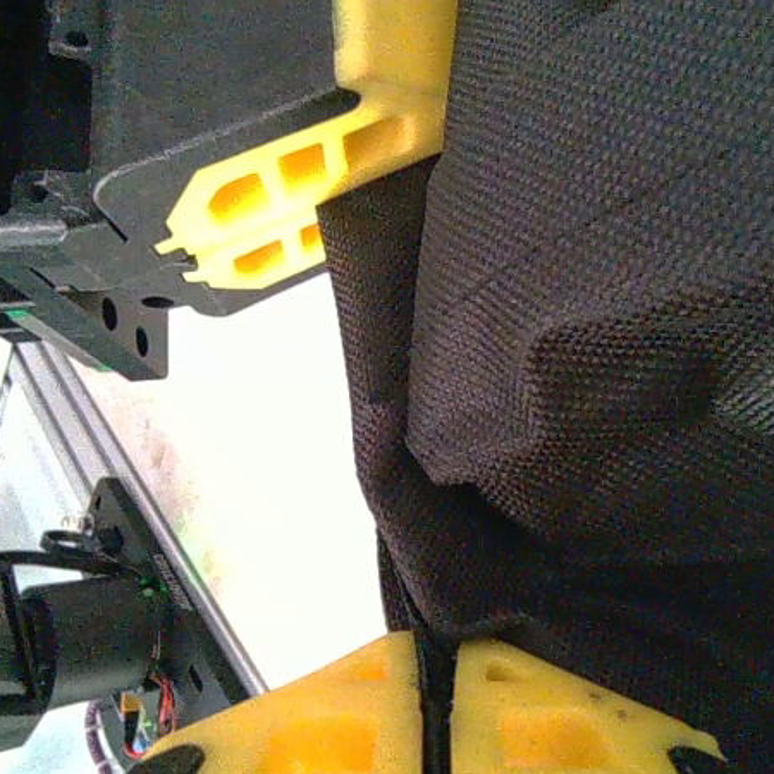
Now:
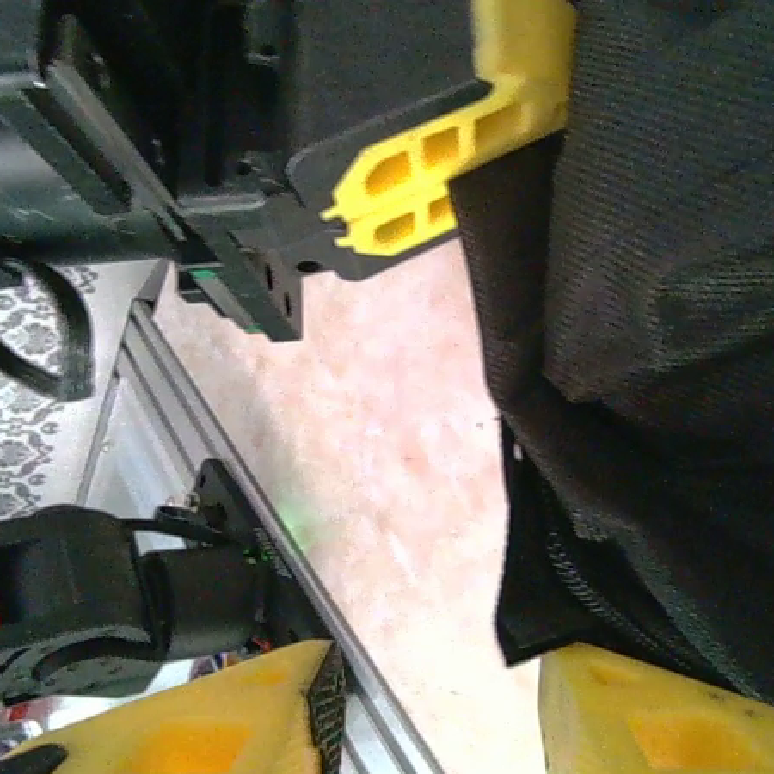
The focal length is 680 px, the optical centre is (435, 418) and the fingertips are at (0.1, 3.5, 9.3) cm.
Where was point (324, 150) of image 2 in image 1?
[140, 173]
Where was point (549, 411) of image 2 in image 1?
[418, 494]
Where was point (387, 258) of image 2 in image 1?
[257, 292]
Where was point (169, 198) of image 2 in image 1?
out of view
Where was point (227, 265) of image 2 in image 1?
[43, 305]
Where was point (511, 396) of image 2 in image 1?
[379, 474]
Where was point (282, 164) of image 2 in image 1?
[90, 188]
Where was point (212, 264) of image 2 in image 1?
[23, 303]
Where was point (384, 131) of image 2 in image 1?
[222, 150]
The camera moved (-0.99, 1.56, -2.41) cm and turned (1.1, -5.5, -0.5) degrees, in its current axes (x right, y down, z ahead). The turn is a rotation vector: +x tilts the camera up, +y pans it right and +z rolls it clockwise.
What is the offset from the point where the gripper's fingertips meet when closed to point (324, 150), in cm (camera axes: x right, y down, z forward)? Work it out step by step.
Same point in image 1: (140, 173)
Lens distortion: small
Without the rotation = (140, 173) rotated by (-1.1, 5.5, 0.5) degrees = (218, 194)
Parallax in x = 218 - 324 = -106 px
Pixels from centre = 218 - 435 = -217 px
Depth = (focal length * move right - pixels from centre * move ahead) / parallax = (680 * (-0.99) - (-217) * (-2.41)) / (-106) = (-673.2 - 522.97) / (-106) = -1196.17 / (-106) = 11.3 cm
Right of the camera = (x - centre x) * depth / focal length = (324 - 435) * 11.3 / 680 = -1.8 cm
Down from the camera = (y - centre y) * depth / focal length = (150 - 418) * 11.3 / 680 = -4.5 cm
Offset = (right, down, depth) - fingertips = (-1.8, -4.5, 11.3) - (0.1, 3.5, 9.3) = (-1.9, -8.0, 2.0) cm
If I closed now, would that point be between the fingertips? no
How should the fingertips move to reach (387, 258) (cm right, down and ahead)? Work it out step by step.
Same point in image 1: (257, 292)
Lens distortion: small
Without the rotation = (257, 292) rotated by (-1.1, 5.5, 0.5) degrees = (327, 307)
Parallax in x = 327 - 387 = -60 px
Pixels from centre = 327 - 435 = -108 px
Depth = (focal length * move right - pixels from centre * move ahead) / parallax = (680 * (-0.99) - (-108) * (-2.41)) / (-60) = (-673.2 - 260.28) / (-60) = -933.48 / (-60) = 15.6 cm
Right of the camera = (x - centre x) * depth / focal length = (387 - 435) * 15.6 / 680 = -1.1 cm
Down from the camera = (y - centre y) * depth / focal length = (258 - 418) * 15.6 / 680 = -3.7 cm
Offset = (right, down, depth) - fingertips = (-1.1, -3.7, 15.6) - (0.1, 3.5, 9.3) = (-1.2, -7.2, 6.3) cm
If I closed now, would that point be between the fingertips? no
